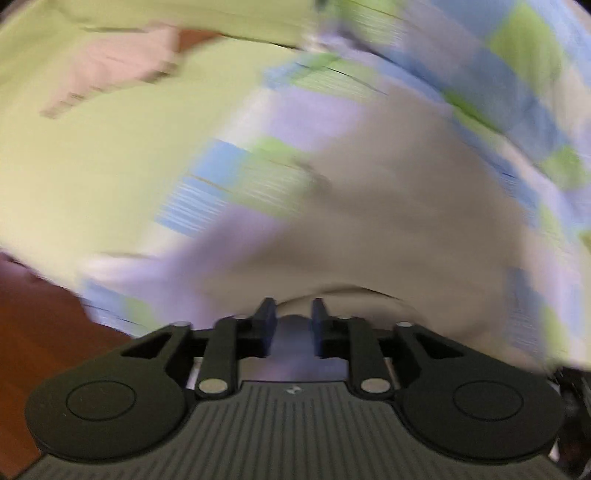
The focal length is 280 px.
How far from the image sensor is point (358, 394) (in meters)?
0.058

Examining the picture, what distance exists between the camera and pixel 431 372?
0.061 meters

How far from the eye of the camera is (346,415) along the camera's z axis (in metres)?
0.051

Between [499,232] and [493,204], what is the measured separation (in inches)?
2.05

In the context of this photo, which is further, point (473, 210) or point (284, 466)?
point (473, 210)

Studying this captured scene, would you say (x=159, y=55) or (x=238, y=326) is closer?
(x=238, y=326)

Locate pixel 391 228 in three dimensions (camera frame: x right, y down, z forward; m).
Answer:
(0.102, -0.017, 0.281)

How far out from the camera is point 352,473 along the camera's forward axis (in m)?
0.035

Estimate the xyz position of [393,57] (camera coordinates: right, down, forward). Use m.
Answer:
(0.203, -0.392, 0.451)

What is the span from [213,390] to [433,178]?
376 mm

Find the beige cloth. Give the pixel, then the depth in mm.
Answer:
[399, 222], 287 mm

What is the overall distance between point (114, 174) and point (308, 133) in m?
0.229

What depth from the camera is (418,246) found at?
284mm

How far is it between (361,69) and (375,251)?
327 mm

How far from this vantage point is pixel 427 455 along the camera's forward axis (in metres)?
0.036

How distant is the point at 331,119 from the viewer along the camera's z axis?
1.048 ft

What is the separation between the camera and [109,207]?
0.239m

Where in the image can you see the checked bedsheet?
[229, 185]

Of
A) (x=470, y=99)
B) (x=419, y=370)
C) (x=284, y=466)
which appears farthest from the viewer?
(x=470, y=99)
